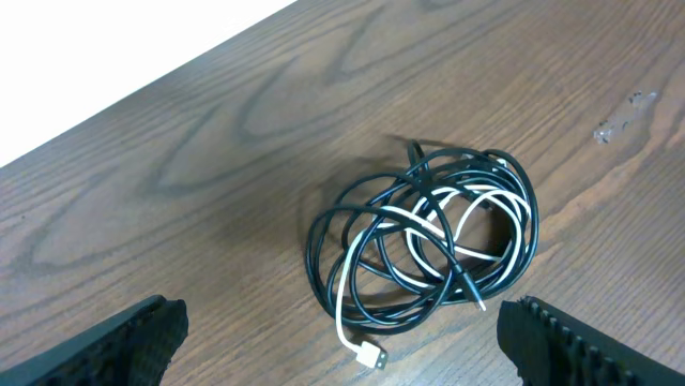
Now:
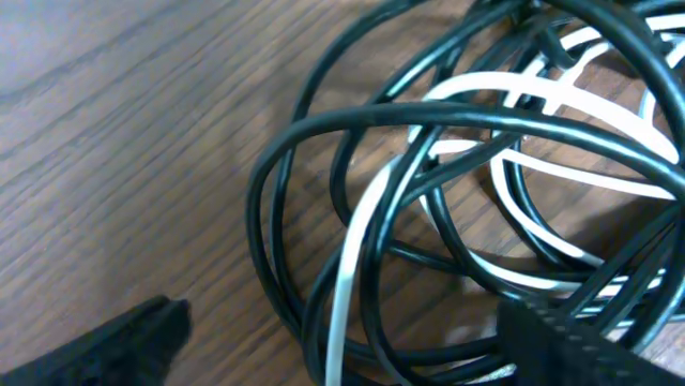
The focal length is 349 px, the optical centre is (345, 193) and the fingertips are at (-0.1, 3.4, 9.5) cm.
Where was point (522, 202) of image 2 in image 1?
[418, 251]
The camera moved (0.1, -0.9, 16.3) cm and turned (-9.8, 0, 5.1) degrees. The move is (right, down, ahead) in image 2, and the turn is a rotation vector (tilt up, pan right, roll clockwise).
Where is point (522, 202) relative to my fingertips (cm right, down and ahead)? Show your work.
In image 1: (418, 251)
Lens distortion: small
With the camera's turn undone = (418, 251) rotated by (9.8, 0, -5.1) degrees = (419, 184)
Disparity in x = 419 - 522 = -103 px
Pixels from centre = 419 - 345 = 74 px
Depth = (focal length × move right - pixels from centre × move ahead) / disparity = (349 × 0.1 - 74 × 16.3) / (-103) = (34.9 - 1206.2) / (-103) = -1171.3 / (-103) = 11.4 cm
Right of the camera = (x - centre x) × depth / focal length = (522 - 345) × 11.4 / 349 = 5.8 cm
Down from the camera = (y - centre y) × depth / focal length = (202 - 193) × 11.4 / 349 = 0.3 cm
Offset = (right, down, depth) - fingertips = (5.8, 0.3, 11.4) - (-0.1, 3.4, 9.5) = (5.9, -3.1, 1.9) cm
Between the fingers? no
